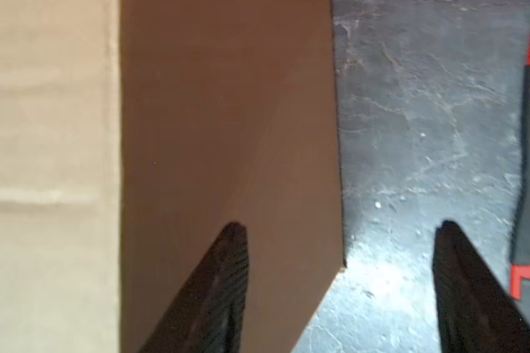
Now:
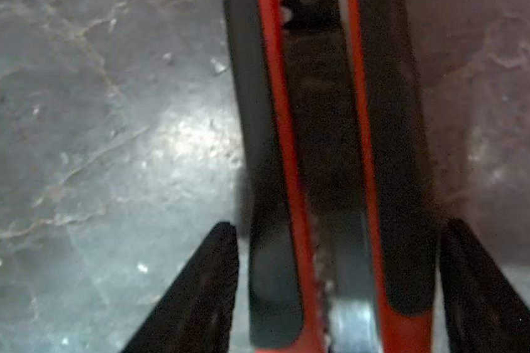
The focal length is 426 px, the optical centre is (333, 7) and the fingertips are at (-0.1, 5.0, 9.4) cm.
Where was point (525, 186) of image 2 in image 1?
out of view
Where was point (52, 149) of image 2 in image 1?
[422, 155]
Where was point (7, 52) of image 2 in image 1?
[416, 109]
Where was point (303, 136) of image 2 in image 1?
out of view
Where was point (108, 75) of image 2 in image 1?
[456, 127]
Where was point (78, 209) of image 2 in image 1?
[425, 186]
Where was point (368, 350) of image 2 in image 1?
out of view
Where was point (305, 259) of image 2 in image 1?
out of view
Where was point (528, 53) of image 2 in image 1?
out of view
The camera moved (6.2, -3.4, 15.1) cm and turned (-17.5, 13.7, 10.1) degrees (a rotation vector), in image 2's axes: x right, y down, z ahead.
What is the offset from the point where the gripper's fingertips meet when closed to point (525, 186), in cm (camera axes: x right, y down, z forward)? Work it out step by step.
In image 1: out of view, so can't triangulate
Depth by eye ≈ 9.5 cm
Right of the camera ≈ 4.3 cm
Down from the camera ≈ 3.7 cm
From the fingertips = (right, down, depth) − fingertips = (4.3, 3.7, 9.5) − (-0.1, 5.0, 9.4) = (4.4, -1.3, 0.1) cm
If I closed now, would that point be between the fingertips? maybe
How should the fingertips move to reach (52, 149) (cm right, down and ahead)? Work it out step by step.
In image 1: (422, 155)
Lens distortion: small
With the camera's turn undone = (422, 155) rotated by (17.5, -13.7, -10.1) degrees = (328, 10)
Disparity in x = 328 − 52 = 276 px
Pixels from centre = 328 − 333 = -5 px
Depth = (focal length × move right − pixels from centre × move ahead) / disparity = (426 × 6.2 − (-5) × 15.1) / 276 = (2641.2 − (-75.5)) / 276 = 2716.7 / 276 = 9.8 cm
Right of the camera ≈ -6.5 cm
Down from the camera ≈ 3.1 cm
From the fingertips = (right, down, depth) − fingertips = (-6.5, 3.1, 9.8) − (-0.1, 5.0, 9.4) = (-6.4, -1.9, 0.4) cm
If I closed now, would that point be between the fingertips? no
